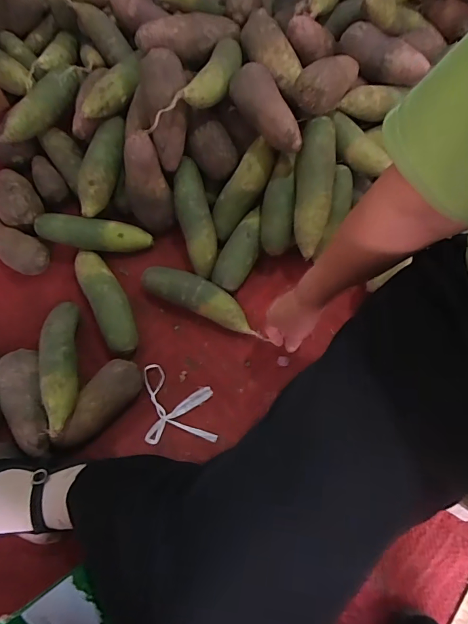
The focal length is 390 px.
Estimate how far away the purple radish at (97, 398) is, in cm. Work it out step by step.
Edge pixels: (136, 365), (56, 446)
True size ≈ 17.6 cm
Size in pixels = sqrt((136 - 56)^2 + (446 - 365)^2) = 114 px
Distance = focal length * true size / size in pixels = 390 * 17.6 / 114 = 60.2 cm
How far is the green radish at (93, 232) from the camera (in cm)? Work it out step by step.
Edge pixels: (34, 226), (153, 243)
True size ≈ 21.2 cm
Size in pixels = sqrt((153 - 34)^2 + (243 - 226)^2) = 120 px
Distance = focal length * true size / size in pixels = 390 * 21.2 / 120 = 68.9 cm
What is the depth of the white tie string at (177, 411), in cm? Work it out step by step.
Edge pixels: (154, 364), (154, 445)
True size ≈ 13.0 cm
Size in pixels = 445 - 364 = 81 px
Distance = focal length * true size / size in pixels = 390 * 13.0 / 81 = 62.6 cm
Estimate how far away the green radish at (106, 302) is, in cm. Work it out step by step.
Edge pixels: (83, 251), (131, 353)
True size ≈ 18.8 cm
Size in pixels = sqrt((131 - 83)^2 + (353 - 251)^2) = 113 px
Distance = focal length * true size / size in pixels = 390 * 18.8 / 113 = 64.9 cm
